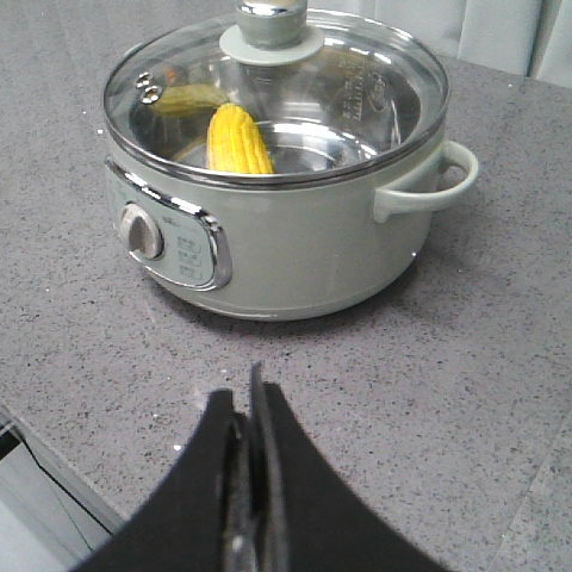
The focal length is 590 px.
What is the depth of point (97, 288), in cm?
47.4
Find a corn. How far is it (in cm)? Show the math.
Position in the image: (235, 142)
Edges: (207, 138), (261, 138)
Size in the image = 261 − 207 = 54 px
True size ≈ 4.2 cm
Depth = focal length × true size / size in the image = 590 × 4.2 / 54 = 45.9 cm
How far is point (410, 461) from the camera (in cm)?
35.5
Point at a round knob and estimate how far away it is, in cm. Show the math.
Position in the image: (140, 231)
Edges: (121, 214), (160, 253)
Size in the image = √((160 − 121)² + (253 − 214)²) = 55 px
True size ≈ 3.7 cm
Depth = focal length × true size / size in the image = 590 × 3.7 / 55 = 39.7 cm
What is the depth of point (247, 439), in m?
0.10
